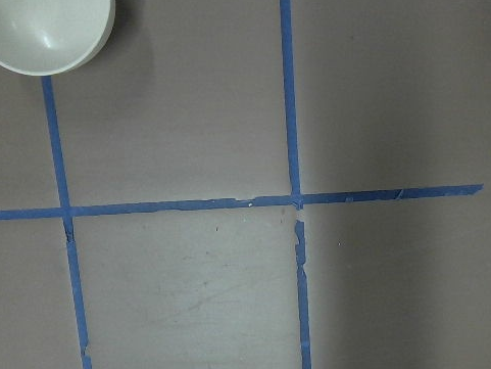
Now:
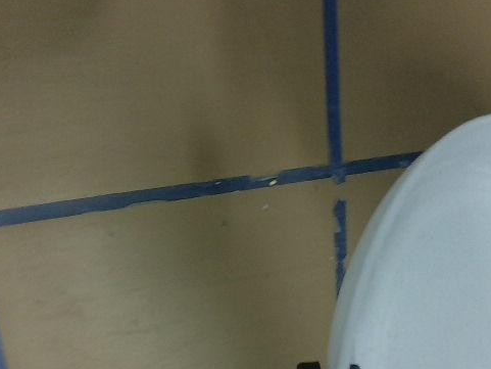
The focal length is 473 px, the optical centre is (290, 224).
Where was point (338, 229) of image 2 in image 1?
[297, 241]
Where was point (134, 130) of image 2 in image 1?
[164, 164]
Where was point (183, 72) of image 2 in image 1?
[194, 130]
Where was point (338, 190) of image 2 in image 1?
[298, 214]
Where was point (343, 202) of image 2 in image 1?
[302, 223]
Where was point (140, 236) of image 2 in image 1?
[163, 231]
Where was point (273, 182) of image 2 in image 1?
[250, 204]
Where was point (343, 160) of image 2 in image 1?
[301, 193]
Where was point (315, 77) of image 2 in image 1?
[282, 134]
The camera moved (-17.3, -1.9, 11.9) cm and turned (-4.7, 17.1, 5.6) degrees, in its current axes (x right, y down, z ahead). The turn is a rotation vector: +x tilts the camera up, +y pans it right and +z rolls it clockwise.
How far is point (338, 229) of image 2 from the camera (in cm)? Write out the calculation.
Match in image 1: (297, 241)
Lens distortion: small
With the camera's turn undone = (297, 241) rotated by (4.7, -17.1, -5.6) degrees = (152, 208)
Shift in x = 152 - 338 = -186 px
Pixels from centre = 152 - 290 = -138 px
Depth = (focal length * move right - pixels from centre * move ahead) / shift = (473 * (-17.3) - (-138) * 11.9) / (-186) = (-8182.9 - (-1642.2)) / (-186) = -6540.7 / (-186) = 35.2 cm
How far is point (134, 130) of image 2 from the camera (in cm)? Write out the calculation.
Match in image 1: (164, 164)
Lens distortion: small
With the camera's turn undone = (164, 164) rotated by (4.7, -17.1, -5.6) degrees = (-17, 135)
Shift in x = -17 - 134 = -151 px
Pixels from centre = -17 - 290 = -307 px
Depth = (focal length * move right - pixels from centre * move ahead) / shift = (473 * (-17.3) - (-307) * 11.9) / (-151) = (-8182.9 - (-3653.3)) / (-151) = -4529.6 / (-151) = 30.0 cm
